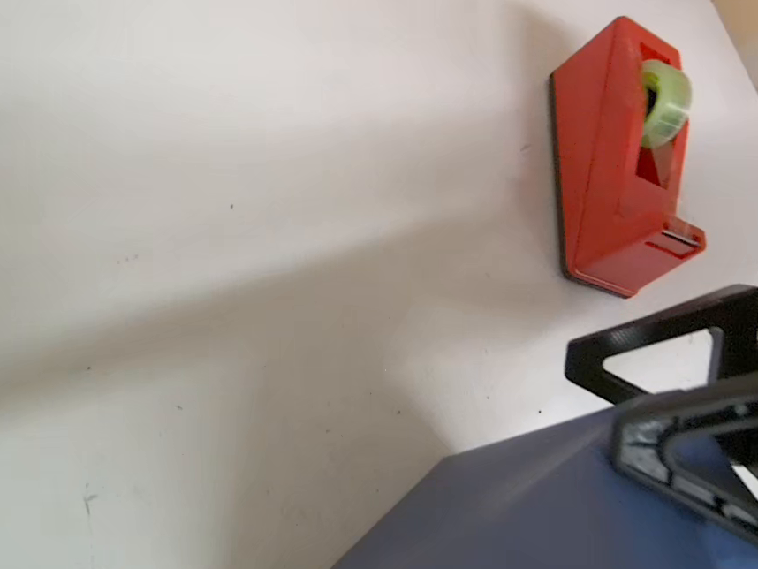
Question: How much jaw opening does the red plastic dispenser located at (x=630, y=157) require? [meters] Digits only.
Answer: 0.080

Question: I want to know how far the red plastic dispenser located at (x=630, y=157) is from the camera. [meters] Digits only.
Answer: 0.350

